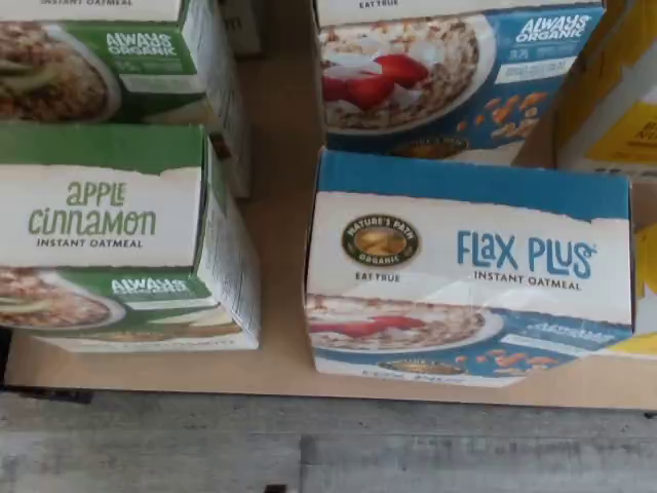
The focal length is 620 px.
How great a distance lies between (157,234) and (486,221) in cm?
12.7

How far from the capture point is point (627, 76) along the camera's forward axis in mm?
355

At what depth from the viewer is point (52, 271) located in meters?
0.234

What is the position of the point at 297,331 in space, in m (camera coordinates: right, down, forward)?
(-0.028, 0.051, 0.431)

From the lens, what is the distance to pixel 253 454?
1.603ft

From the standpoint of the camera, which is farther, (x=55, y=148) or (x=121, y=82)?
(x=121, y=82)

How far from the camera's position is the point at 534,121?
14.25 inches

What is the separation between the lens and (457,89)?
321mm

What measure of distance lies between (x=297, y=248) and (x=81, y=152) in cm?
21.2

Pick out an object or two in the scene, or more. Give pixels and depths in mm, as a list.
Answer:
- bottom shelf (278, 348): 429 mm

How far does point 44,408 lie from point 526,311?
1.376 feet

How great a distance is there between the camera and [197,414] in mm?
497

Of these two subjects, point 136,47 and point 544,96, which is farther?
point 544,96

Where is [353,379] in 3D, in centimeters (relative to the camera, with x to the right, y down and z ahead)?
(1.1, 8.3, 42.2)

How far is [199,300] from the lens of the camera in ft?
0.882

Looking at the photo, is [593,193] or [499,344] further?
[499,344]

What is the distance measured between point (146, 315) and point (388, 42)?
0.169m

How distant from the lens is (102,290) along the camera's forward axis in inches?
9.64
